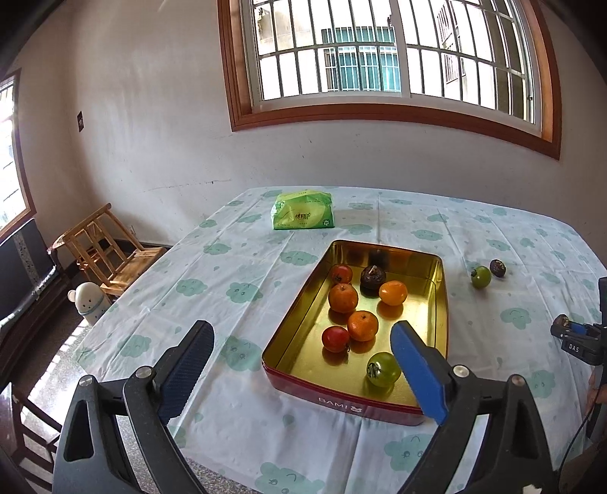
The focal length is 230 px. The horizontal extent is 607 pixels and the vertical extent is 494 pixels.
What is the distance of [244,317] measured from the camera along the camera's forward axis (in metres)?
0.317

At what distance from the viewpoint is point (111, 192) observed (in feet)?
4.979

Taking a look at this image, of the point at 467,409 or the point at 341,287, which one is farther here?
the point at 341,287

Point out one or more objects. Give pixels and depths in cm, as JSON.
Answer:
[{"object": "tin", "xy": [440, 304], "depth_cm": 26.7}]

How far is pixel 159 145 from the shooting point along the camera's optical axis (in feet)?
3.651

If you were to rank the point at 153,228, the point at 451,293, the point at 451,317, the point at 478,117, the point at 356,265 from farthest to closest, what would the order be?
the point at 153,228
the point at 478,117
the point at 356,265
the point at 451,293
the point at 451,317

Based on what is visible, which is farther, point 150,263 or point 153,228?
point 153,228

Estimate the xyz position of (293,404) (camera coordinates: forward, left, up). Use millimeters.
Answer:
(209, 9, -152)

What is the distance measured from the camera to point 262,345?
0.905 feet

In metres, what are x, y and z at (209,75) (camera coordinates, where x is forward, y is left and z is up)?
(0.806, 0.442, 0.877)

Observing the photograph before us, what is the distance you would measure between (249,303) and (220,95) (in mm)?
1028

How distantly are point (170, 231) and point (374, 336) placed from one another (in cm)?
162.5

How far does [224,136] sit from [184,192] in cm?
47.0

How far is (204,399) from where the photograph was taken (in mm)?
214

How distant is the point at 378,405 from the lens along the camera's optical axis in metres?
0.160

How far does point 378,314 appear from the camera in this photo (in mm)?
298

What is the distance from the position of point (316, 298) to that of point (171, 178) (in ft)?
4.379

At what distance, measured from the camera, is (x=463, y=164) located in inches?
28.02
